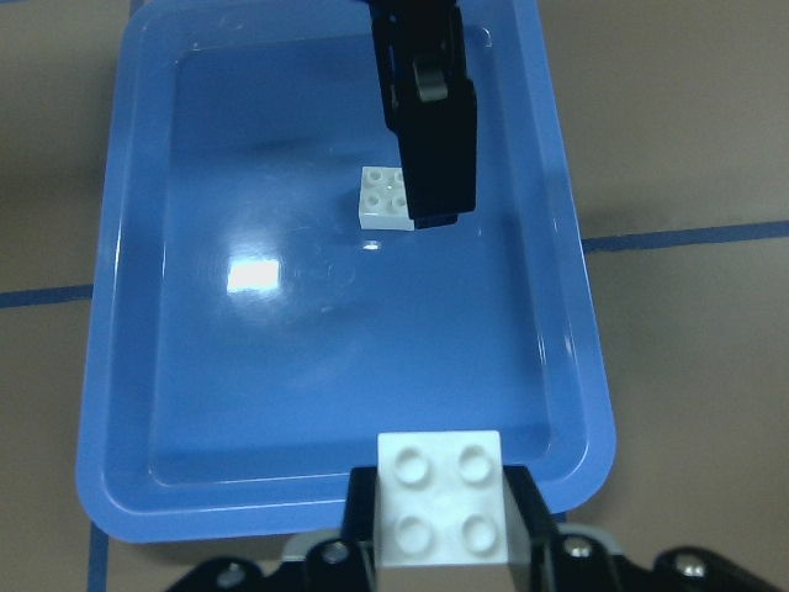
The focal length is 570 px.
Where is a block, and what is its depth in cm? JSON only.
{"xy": [382, 194], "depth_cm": 33.4}
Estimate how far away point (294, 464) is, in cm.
30.7
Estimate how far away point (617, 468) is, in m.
0.30
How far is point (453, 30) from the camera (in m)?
0.20
